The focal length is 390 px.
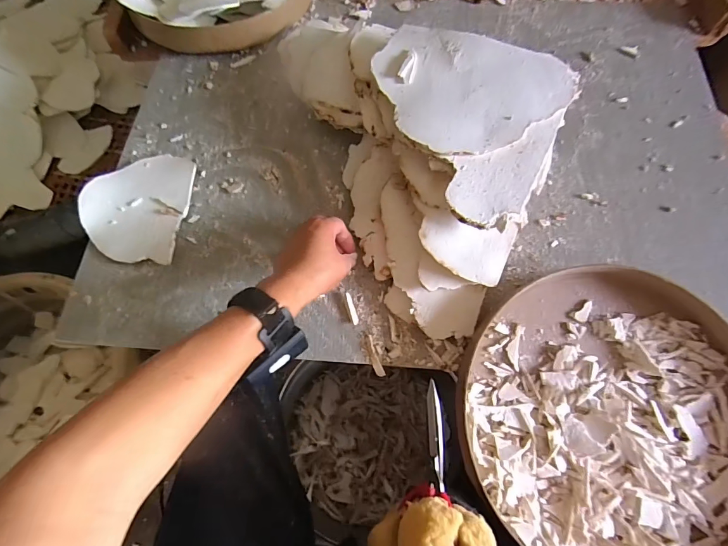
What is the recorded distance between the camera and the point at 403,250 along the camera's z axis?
0.445m

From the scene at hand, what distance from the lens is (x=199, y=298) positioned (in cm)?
44.9

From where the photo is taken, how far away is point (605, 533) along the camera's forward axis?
1.260ft

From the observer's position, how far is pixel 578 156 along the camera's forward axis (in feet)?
1.781

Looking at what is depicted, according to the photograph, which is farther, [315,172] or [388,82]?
[315,172]

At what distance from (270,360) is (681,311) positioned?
1.444 ft

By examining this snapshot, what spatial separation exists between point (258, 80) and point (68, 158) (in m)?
0.563

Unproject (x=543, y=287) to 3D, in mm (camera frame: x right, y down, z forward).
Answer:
(199, 17, 447)

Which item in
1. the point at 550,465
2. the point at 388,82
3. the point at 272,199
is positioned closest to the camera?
the point at 550,465

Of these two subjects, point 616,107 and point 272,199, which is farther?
point 616,107

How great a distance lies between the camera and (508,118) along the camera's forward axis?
44.0 centimetres

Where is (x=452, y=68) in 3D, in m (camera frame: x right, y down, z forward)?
(0.100, -0.234, 0.457)

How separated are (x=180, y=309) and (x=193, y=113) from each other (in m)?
0.295

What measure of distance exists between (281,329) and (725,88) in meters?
1.515

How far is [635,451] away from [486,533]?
18.3 cm

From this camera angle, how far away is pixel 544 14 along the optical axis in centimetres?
63.8

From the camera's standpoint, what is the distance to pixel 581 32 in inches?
24.50

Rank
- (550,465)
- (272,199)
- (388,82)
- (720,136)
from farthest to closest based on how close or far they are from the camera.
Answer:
(720,136), (272,199), (388,82), (550,465)

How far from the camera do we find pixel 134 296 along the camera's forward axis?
1.449 feet

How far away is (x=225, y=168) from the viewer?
0.517m

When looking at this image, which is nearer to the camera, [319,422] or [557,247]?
[557,247]

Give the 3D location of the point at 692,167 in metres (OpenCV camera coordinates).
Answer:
(0.429, -0.138, 0.535)

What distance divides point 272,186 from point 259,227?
6.2 cm
